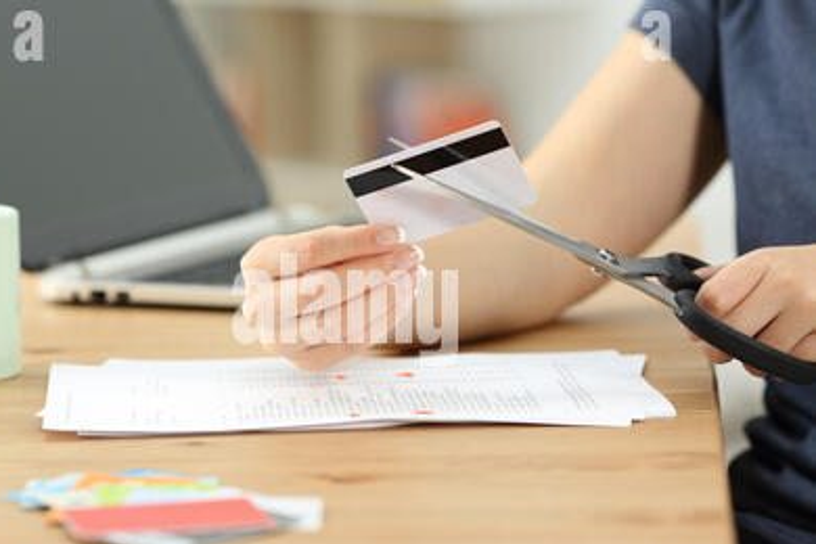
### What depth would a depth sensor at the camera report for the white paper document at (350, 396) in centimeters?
100

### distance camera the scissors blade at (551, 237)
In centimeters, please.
97

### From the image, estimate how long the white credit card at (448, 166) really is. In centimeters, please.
8

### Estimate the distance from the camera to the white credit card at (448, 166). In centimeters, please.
96

